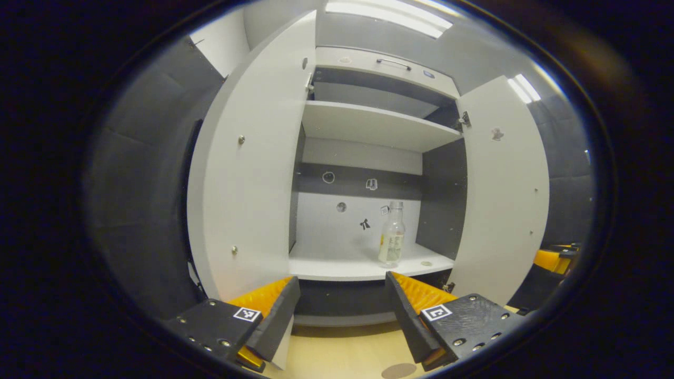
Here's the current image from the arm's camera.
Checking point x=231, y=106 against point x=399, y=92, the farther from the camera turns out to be point x=399, y=92.
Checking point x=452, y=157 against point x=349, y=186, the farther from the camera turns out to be point x=349, y=186.
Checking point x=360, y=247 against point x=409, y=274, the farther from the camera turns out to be point x=360, y=247.
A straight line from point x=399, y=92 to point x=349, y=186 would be 441 mm long.
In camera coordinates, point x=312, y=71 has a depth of 342 mm.
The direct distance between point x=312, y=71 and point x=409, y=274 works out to 663 mm.
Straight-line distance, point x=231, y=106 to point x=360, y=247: 622 mm.
